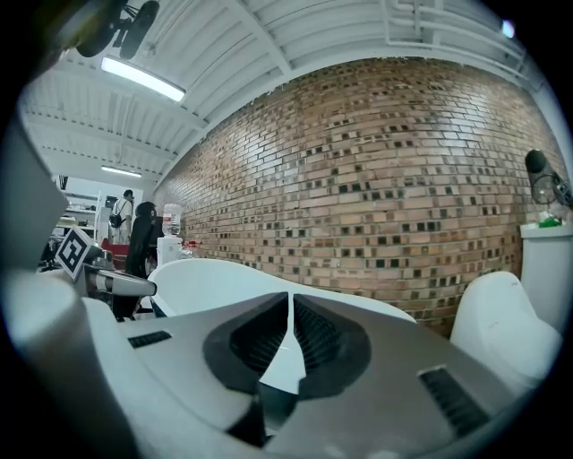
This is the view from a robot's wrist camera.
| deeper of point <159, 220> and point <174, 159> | Point <174, 159>. |
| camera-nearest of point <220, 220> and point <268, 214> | Point <268, 214>. |
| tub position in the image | <224, 268> |
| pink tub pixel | Can't see any pink tub. |
